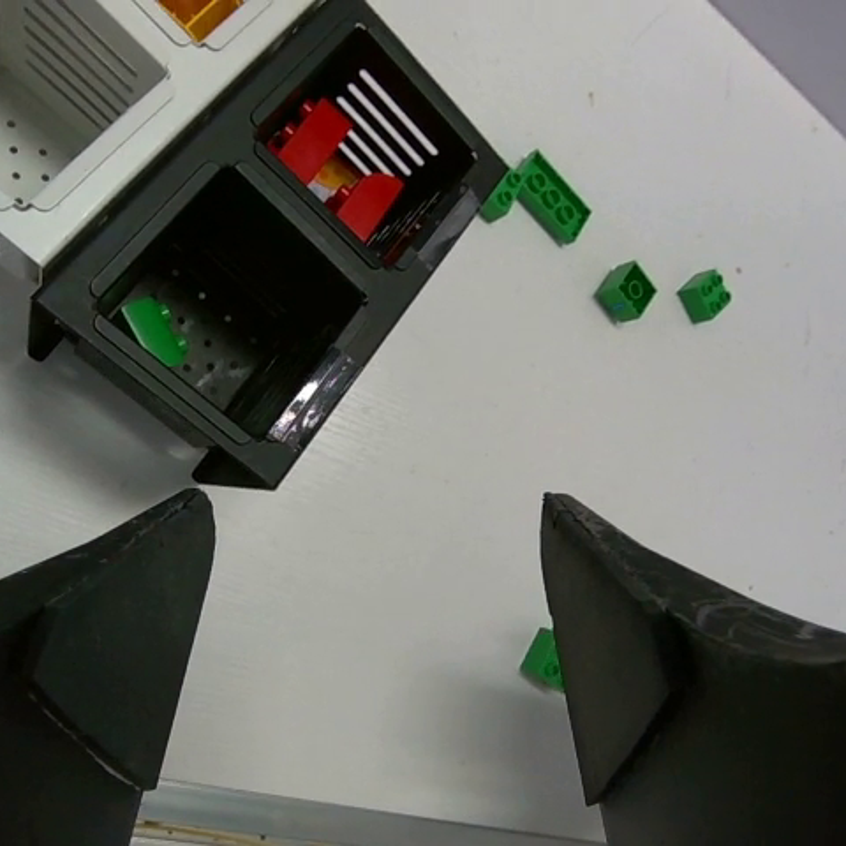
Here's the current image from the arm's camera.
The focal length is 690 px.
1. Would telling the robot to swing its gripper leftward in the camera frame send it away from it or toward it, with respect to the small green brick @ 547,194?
Away from it.
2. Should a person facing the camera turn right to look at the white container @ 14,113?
Yes.
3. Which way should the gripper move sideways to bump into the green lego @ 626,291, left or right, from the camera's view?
Right.
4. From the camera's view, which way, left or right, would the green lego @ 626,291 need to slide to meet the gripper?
Left.
